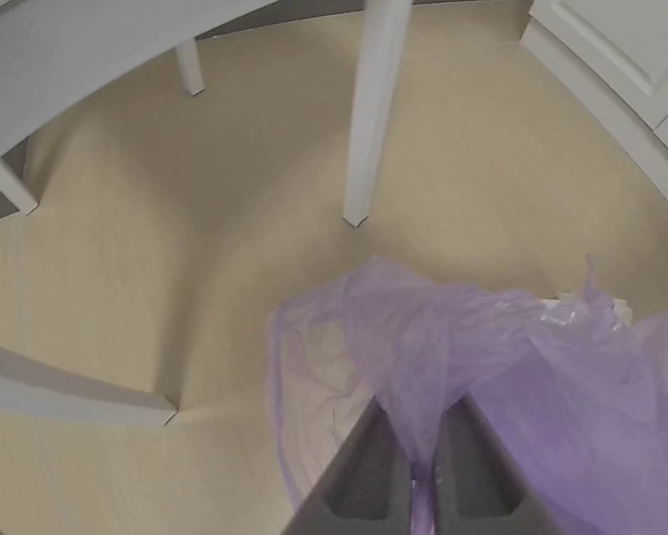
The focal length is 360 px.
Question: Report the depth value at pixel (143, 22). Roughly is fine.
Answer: Looks like 10 cm.

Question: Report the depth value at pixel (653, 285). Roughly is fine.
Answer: Looks like 46 cm.

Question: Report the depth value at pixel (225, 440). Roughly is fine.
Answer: Looks like 39 cm.

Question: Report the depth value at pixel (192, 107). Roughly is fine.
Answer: Looks like 56 cm.

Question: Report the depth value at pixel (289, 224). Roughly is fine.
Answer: Looks like 49 cm.

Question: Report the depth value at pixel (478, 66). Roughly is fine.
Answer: Looks like 64 cm.

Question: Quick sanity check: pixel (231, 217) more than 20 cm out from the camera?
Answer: yes

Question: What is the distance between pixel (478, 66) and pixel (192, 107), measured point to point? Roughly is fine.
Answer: Somewhere around 57 cm.

